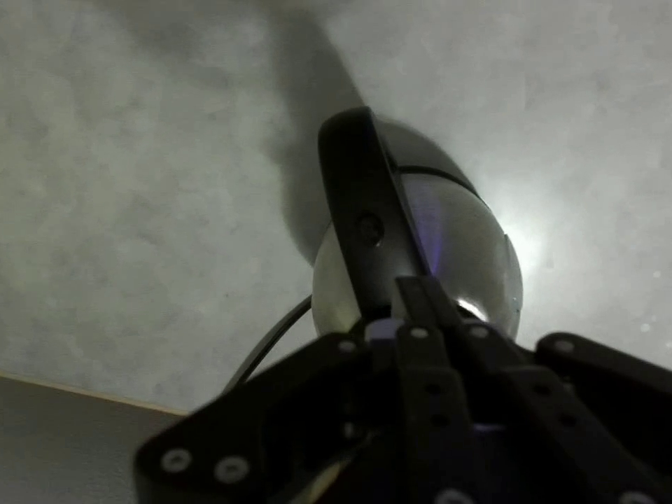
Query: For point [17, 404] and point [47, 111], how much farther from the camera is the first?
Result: Approximately 12.8 centimeters.
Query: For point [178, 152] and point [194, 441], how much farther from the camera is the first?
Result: Approximately 40.4 centimeters.
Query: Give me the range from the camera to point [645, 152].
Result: Approximately 44.2 centimeters.
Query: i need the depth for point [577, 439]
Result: Approximately 8.4 centimeters.
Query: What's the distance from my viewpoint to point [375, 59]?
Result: Approximately 44.7 centimeters.
